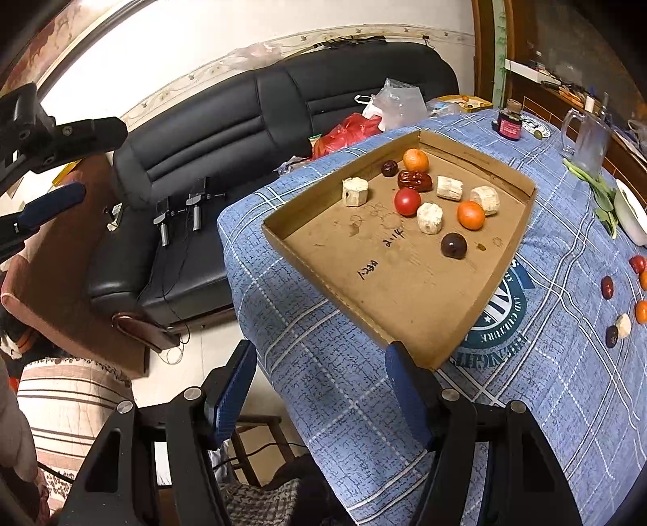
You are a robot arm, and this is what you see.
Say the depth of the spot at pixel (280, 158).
38.8 inches.
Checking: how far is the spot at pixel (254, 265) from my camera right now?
10.3 inches.
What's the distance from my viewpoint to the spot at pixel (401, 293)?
8.4 inches.
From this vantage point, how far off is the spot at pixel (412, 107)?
25.6 inches.
